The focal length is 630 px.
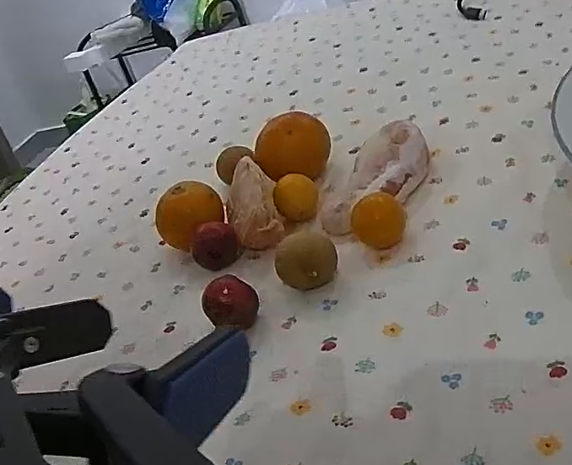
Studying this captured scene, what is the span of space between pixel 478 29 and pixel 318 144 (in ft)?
0.70

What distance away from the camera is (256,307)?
0.28m

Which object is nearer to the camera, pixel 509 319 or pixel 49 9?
pixel 509 319

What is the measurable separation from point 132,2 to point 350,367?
2.25 metres

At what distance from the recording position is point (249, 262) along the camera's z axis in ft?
1.05

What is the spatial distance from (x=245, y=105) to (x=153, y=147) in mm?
81

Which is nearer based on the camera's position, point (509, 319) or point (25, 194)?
point (509, 319)

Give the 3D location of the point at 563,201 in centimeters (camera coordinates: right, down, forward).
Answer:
(12.7, -1.4, 26.9)

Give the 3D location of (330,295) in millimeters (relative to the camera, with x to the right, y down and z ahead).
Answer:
(19, 28, 278)

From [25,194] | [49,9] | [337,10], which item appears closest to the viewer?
[25,194]

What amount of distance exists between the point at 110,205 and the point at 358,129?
0.18 meters

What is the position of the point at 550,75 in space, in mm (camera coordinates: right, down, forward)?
(167, -100, 367)

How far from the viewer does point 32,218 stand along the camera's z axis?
0.47 m

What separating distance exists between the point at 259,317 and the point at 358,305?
47 mm

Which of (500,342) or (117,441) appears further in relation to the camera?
(500,342)

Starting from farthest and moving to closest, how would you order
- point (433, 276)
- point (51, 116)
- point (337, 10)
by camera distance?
point (51, 116) > point (337, 10) > point (433, 276)

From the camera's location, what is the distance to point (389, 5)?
58.8 cm

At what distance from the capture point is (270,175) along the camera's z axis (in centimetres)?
35.6

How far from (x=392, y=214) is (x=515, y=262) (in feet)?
0.20

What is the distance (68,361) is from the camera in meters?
0.31

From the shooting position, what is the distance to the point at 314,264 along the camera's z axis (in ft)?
0.91

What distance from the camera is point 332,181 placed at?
35.7 cm

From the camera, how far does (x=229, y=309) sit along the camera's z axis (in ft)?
0.89
